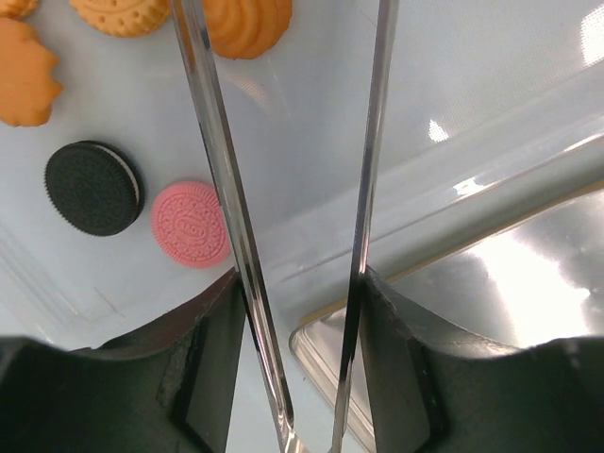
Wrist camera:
[request] Which way, left or right in the image, would the pink cookie at pixel (187, 224) be shoved if the pale orange biscuit at pixel (30, 90) were pushed straight into it?
1. right
2. left
[reply] 1.
[request] To push the pale orange biscuit at pixel (30, 90) off the nearer of the photo's left and right edges, which side of it do I poke, left or right?
1. left
2. right
[reply] 2.
[request] Nudge the black cookie at pixel (95, 189) a little rightward in the picture: are the pink cookie at pixel (187, 224) and the black cookie at pixel (95, 189) then closer together or further apart?
1. closer together
2. further apart
[reply] 1.
